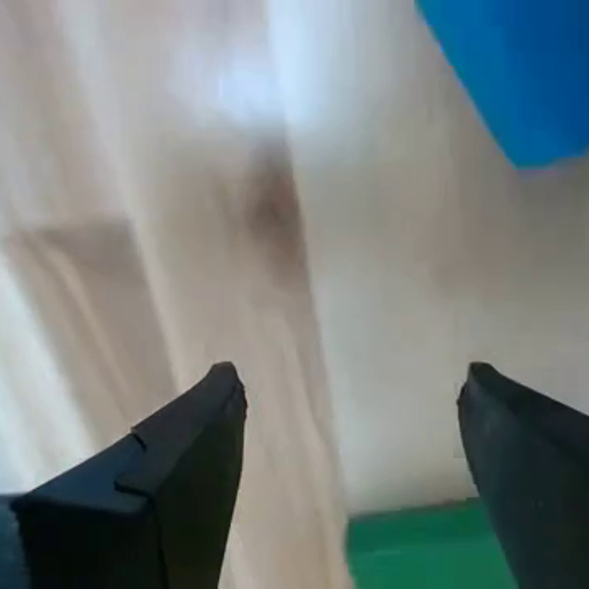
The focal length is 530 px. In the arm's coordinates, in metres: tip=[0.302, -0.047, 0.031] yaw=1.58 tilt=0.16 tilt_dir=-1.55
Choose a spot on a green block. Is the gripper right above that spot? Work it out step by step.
Green block: pixel (424, 548)
Where the gripper would land: (358, 337)
Gap right in the picture ≈ 0.021 m
Gap up in the picture ≈ -0.064 m
Picture right, in the arm's axes = (cos(yaw), sin(yaw)) = (cos(1.58), sin(1.58)) = (-0.009, 1.000)
Picture up, in the arm's axes = (-sin(yaw), cos(yaw)) = (-1.000, -0.009)
Move = gap right × picture right + gap up × picture up = 0.021 × (-0.009, 1.000) + (-0.064) × (-1.000, -0.009) = (0.064, 0.022) m
New position = tip + move = (0.302, -0.047) + (0.064, 0.022) = (0.366, -0.025) m
Distance to move = √(0.064² + 0.022²) = 0.068 m
Lined up (within 0.02 m)? 0.068 ≥ 0.02, so no
